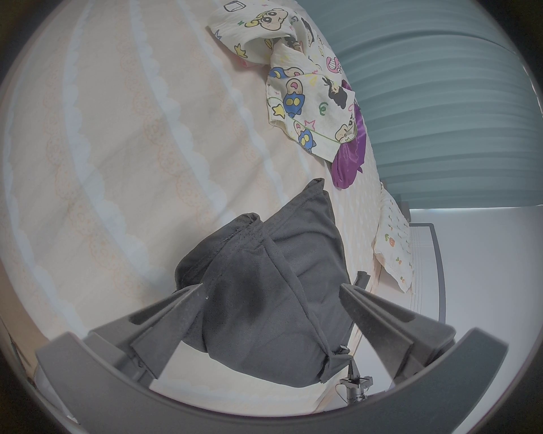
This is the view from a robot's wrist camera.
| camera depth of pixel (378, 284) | 72.4 centimetres |
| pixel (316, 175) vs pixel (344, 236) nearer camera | Pixel (316, 175) |
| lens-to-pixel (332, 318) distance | 28.8 centimetres |
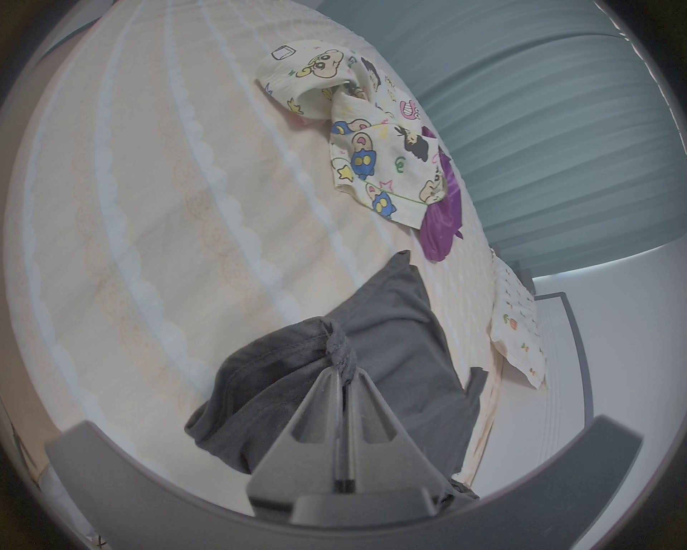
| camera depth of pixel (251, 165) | 13.4 centimetres |
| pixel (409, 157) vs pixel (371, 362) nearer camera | Pixel (371, 362) |
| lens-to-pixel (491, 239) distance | 121.9 centimetres |
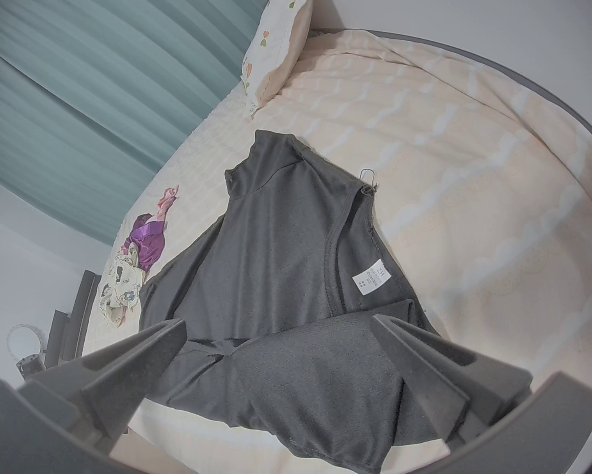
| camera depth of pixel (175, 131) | 130.2 centimetres |
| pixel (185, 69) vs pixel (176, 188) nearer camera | Pixel (176, 188) |
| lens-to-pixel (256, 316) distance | 21.7 centimetres |
